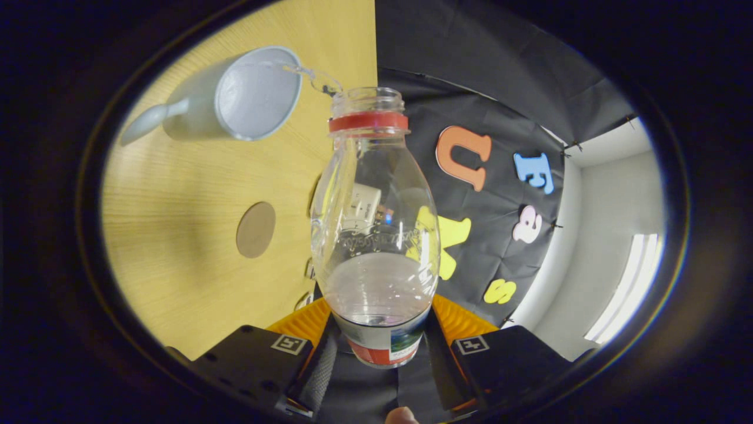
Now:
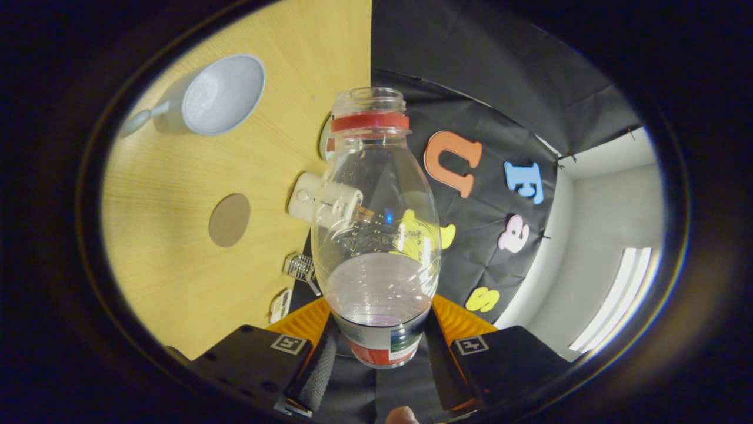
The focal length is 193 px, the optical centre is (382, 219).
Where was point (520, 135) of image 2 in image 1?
[527, 126]
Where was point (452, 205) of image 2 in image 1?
[466, 199]
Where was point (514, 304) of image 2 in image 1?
[530, 295]
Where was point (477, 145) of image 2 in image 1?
[486, 138]
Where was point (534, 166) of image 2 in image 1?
[542, 156]
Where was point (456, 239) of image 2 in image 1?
[472, 232]
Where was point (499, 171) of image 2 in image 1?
[509, 163]
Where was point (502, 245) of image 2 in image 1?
[517, 236]
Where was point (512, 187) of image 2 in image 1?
[522, 178]
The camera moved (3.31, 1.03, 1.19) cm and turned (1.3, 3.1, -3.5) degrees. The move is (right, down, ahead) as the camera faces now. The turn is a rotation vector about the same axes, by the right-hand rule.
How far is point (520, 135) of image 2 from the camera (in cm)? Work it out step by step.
In image 1: (527, 126)
Lens distortion: too large to triangulate
Estimated depth ≈ 88.0 cm
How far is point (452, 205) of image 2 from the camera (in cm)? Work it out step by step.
In image 1: (466, 199)
Lens distortion: small
With the camera's turn undone = (466, 199) rotated by (-1.3, -3.1, 3.5) degrees = (455, 209)
Disparity in y = 209 − 205 = 4 px, too small to triangulate
Estimated depth ≈ 86.1 cm
